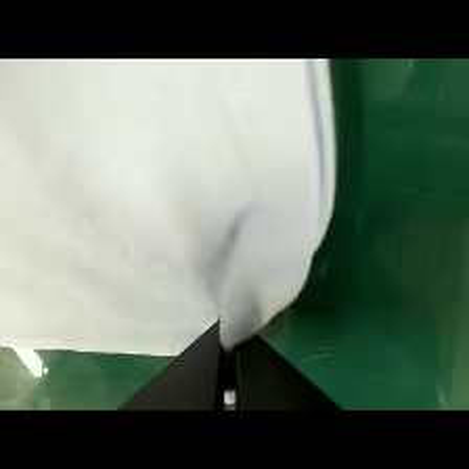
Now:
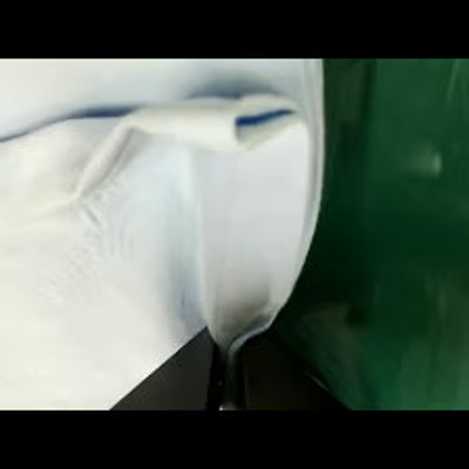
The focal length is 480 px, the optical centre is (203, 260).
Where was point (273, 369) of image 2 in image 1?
on the gripper
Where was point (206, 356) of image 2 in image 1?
on the gripper
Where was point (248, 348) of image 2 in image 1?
on the gripper
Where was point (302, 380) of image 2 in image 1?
on the gripper
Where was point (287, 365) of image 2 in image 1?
on the gripper
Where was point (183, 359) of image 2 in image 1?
on the gripper
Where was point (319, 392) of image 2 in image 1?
on the gripper
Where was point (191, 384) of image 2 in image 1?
on the gripper
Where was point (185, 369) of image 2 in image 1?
on the gripper
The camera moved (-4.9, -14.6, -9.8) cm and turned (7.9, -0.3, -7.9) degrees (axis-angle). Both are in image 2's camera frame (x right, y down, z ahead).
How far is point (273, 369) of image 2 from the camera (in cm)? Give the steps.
Match in image 1: it moves with the camera, so can't triangulate
Estimated depth ≈ 12.3 cm
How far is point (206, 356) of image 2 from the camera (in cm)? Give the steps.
Match in image 1: it moves with the camera, so can't triangulate
Estimated depth ≈ 13.4 cm
